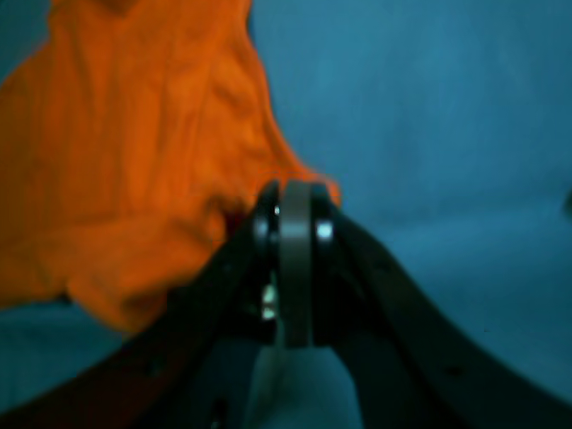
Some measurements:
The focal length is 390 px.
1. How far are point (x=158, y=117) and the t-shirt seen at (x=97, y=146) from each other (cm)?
7.1
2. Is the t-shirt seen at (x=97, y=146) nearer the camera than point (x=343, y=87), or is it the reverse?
point (x=343, y=87)
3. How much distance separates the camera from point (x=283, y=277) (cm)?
9.4
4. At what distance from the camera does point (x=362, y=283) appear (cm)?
8.0
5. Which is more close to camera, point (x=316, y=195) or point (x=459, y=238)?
point (x=316, y=195)
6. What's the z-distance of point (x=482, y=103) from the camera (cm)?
16.2
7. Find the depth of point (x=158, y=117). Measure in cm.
27.7
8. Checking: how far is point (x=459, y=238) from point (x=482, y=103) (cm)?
5.9
